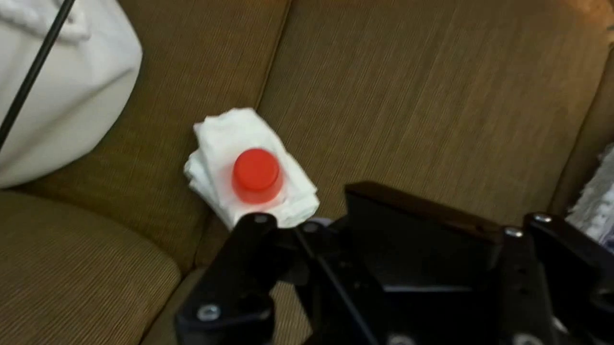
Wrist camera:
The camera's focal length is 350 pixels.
Find the depth of the remote near (421, 239).

11.6 cm

Where along the depth axis is point (3, 63), counting from the camera?

35.9 cm

I'm trying to figure out how much farther back point (367, 74) is than point (211, 281). Any idea?

47.5 cm

